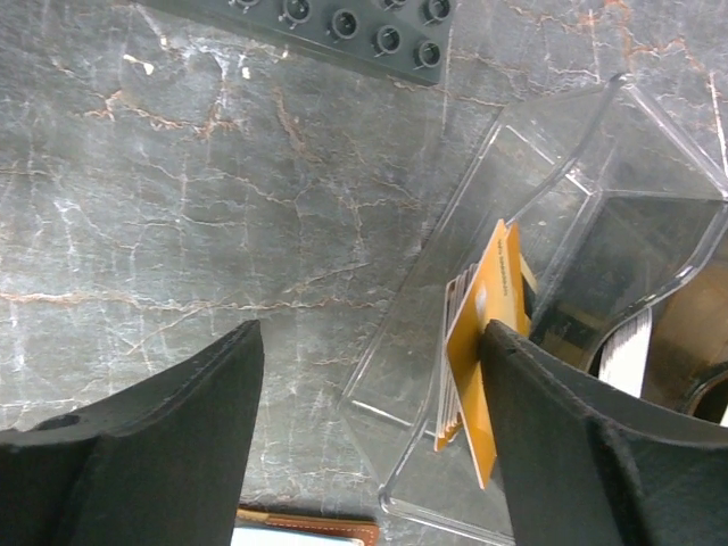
What is the depth value of point x=271, y=152, in inches?
Answer: approx. 7 inches
Between point x=511, y=312 and point x=294, y=174, how far is it, in inches?
Answer: approx. 4 inches
Which one is closer up, point x=294, y=174 or point x=135, y=396?
Answer: point x=135, y=396
Guess how far point x=209, y=67 is from the lens. (in inches)
Answer: approx. 7 inches
